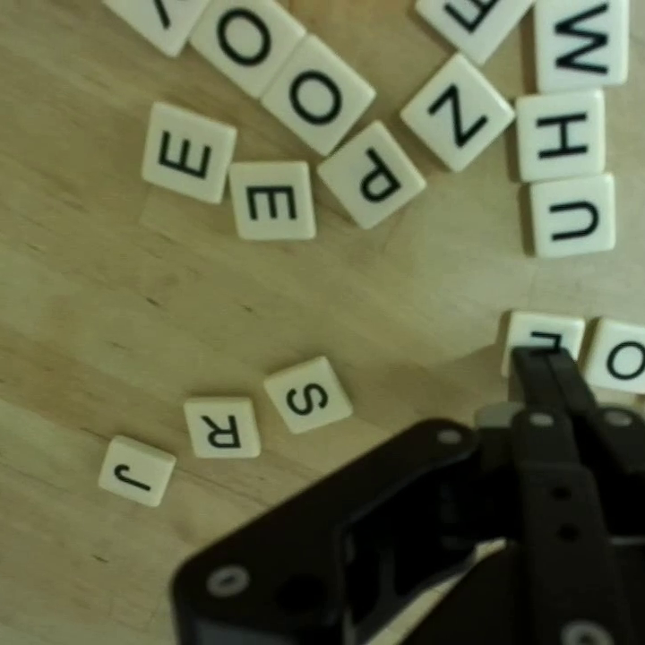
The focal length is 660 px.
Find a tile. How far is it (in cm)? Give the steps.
Pixel: (460, 113)
Edge pixels: (426, 145), (489, 82)
Apparent size = sqrt((489 - 426)**2 + (145 - 82)**2) = 89 px
Physical size ~ 1.9 cm
Distance from the camera = focal length * physical size / apparent size = 660 * 1.9 / 89 = 14.1 cm
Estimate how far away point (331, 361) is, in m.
0.177
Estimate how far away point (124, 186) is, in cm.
15.8
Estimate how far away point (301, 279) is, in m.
0.167
